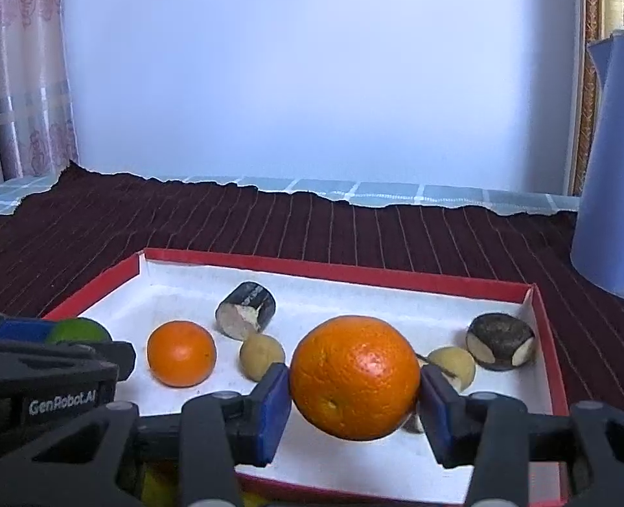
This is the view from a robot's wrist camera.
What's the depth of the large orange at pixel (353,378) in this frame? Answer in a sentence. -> Along the camera's viewing axis, the large orange at pixel (353,378) is 12.6 centimeters out.
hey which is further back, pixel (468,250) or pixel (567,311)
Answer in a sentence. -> Of the two, pixel (468,250) and pixel (567,311), the farther is pixel (468,250).
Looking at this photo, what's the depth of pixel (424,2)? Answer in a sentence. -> The camera sees pixel (424,2) at a depth of 76.4 centimeters.
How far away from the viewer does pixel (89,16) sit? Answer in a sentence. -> The distance from the camera to pixel (89,16) is 104.9 centimeters.
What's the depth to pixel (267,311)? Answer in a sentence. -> The camera depth at pixel (267,311) is 32.8 centimeters.
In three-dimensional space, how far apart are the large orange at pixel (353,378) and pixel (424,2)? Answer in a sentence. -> Between the large orange at pixel (353,378) and pixel (424,2), the distance is 82.0 centimeters.
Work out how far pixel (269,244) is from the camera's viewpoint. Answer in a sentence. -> Pixel (269,244) appears at a camera distance of 48.5 centimeters.
